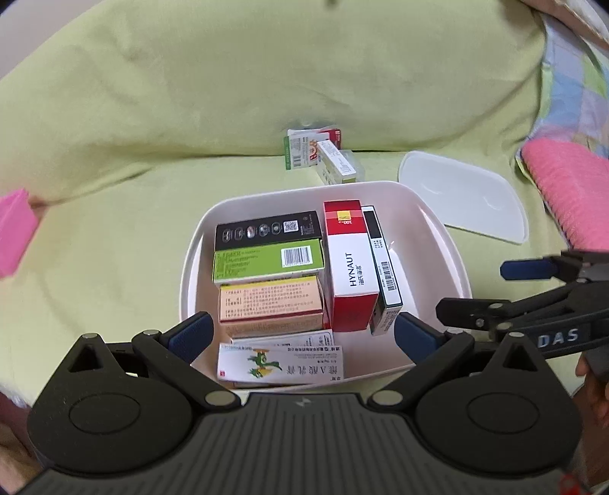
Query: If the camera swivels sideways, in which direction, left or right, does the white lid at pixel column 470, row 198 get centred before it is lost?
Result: right
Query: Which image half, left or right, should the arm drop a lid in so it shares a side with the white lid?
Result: right
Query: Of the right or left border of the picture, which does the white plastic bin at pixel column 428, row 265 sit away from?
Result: left
